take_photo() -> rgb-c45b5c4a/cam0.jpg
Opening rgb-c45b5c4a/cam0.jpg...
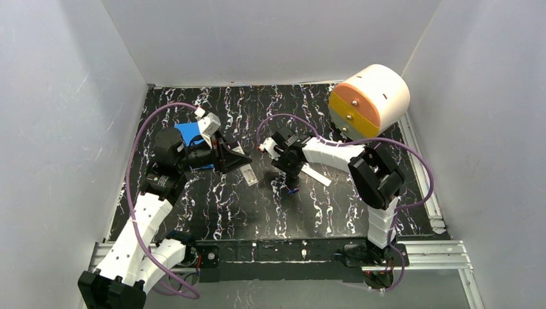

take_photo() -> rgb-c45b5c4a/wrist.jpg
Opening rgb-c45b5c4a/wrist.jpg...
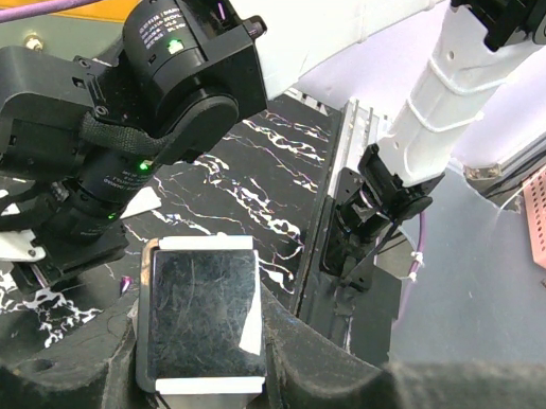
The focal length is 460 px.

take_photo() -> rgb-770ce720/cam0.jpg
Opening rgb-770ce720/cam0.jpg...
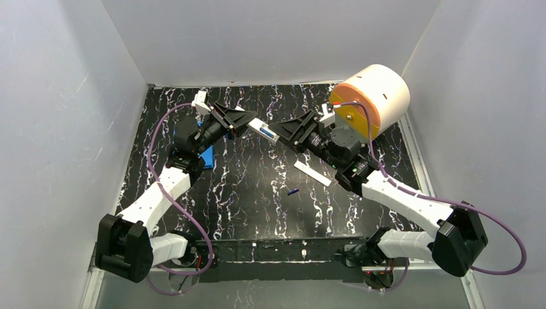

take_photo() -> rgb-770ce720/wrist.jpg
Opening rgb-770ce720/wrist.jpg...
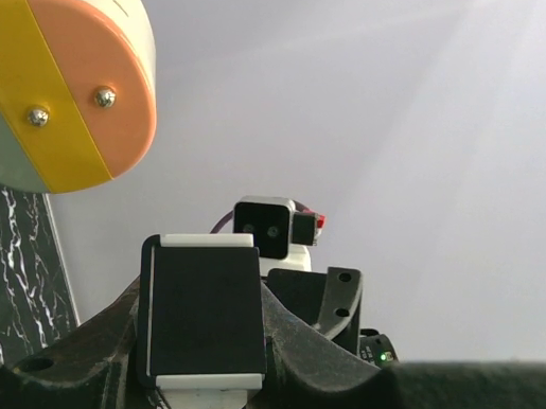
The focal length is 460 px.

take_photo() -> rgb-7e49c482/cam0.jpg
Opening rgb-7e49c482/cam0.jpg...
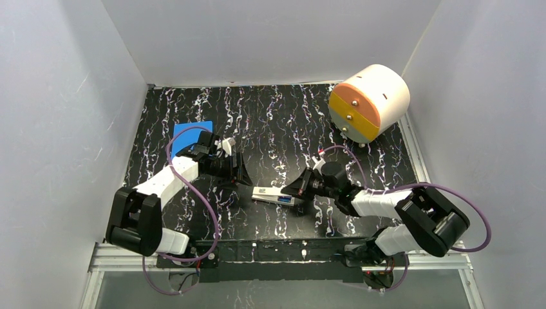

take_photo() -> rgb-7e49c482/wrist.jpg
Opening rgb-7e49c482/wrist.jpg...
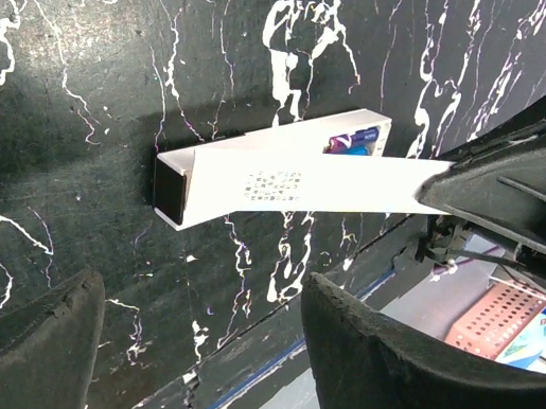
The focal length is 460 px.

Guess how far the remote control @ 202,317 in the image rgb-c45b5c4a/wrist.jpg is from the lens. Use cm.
8.2 cm
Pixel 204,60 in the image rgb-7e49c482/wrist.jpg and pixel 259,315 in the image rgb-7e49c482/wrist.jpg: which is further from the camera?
pixel 259,315 in the image rgb-7e49c482/wrist.jpg
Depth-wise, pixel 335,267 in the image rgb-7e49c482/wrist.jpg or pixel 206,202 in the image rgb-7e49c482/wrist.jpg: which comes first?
pixel 206,202 in the image rgb-7e49c482/wrist.jpg
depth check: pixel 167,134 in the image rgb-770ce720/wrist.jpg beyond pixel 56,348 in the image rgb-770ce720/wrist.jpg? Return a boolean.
true
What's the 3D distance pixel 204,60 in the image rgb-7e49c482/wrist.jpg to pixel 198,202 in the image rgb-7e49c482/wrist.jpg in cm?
5.9 cm
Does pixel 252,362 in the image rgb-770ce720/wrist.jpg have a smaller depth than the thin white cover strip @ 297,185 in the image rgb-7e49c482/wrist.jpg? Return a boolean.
true
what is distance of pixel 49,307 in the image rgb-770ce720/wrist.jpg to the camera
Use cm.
64.3 cm
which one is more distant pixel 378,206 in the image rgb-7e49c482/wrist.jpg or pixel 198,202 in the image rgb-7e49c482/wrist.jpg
pixel 378,206 in the image rgb-7e49c482/wrist.jpg
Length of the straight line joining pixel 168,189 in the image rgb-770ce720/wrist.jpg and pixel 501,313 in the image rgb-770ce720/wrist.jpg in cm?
59.4 cm
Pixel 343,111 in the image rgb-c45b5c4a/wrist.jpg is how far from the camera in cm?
84.4 cm
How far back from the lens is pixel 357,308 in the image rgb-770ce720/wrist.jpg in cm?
27.9 cm
